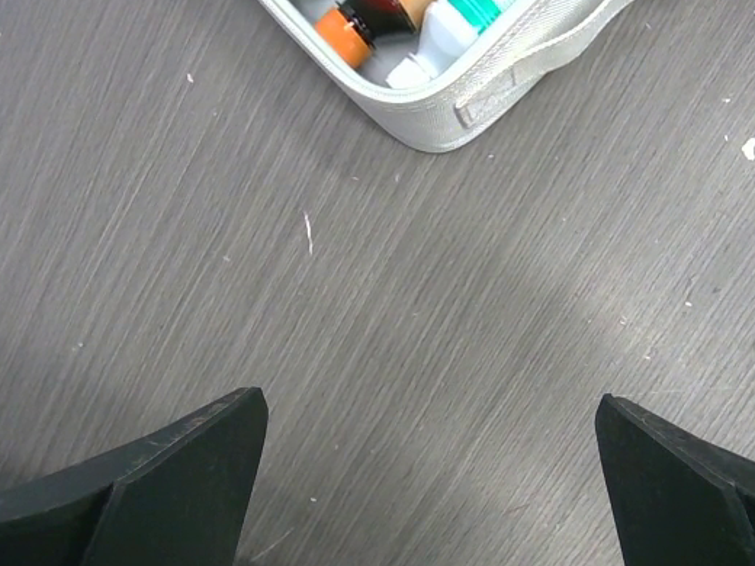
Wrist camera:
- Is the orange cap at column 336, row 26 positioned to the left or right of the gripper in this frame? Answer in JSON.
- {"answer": "left"}
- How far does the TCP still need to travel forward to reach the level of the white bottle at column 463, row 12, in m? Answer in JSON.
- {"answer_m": 0.198}
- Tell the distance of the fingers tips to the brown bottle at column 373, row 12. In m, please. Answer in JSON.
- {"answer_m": 0.223}
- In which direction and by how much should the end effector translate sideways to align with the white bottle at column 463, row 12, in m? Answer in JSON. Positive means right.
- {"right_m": 0.014}
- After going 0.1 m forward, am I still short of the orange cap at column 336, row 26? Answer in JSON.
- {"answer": true}
